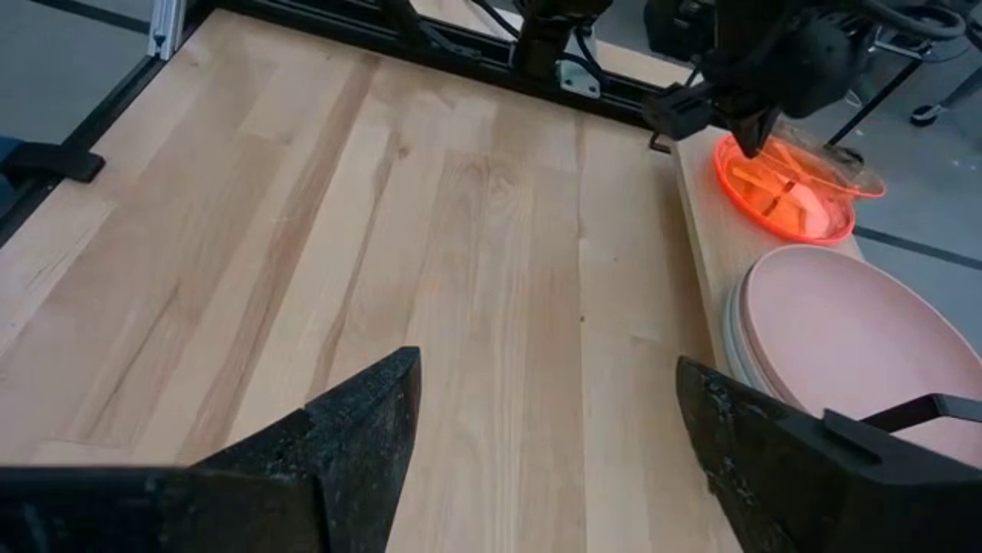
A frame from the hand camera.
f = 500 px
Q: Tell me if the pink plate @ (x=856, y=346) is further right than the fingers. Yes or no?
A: yes
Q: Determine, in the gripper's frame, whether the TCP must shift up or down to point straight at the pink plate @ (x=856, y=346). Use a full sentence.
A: For pointing at the pink plate @ (x=856, y=346), the required vertical shift in the gripper's frame is down.
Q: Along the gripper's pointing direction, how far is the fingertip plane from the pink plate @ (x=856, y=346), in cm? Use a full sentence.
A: The pink plate @ (x=856, y=346) lies ahead of the gripper tips, along the gripper axis, by 24.3 centimetres.
